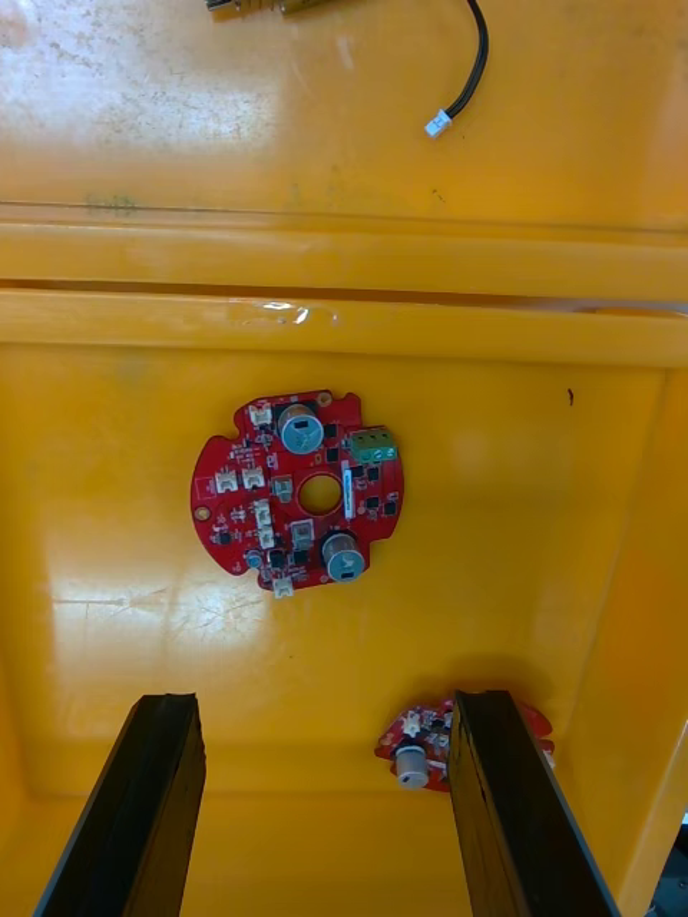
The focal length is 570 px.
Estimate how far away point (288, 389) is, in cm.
23.2
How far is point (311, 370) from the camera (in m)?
0.230
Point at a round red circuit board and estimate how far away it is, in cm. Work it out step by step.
Position in the image: (247, 502)
Edge pixels: (194, 517), (400, 465)
Apparent span = sqrt((400 - 194)^2 + (517 - 465)^2) = 212 px
True span ≈ 9.0 cm
Distance from the camera = focal length * true span / apparent span = 570 * 9.0 / 212 = 24.2 cm
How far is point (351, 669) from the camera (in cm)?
29.0
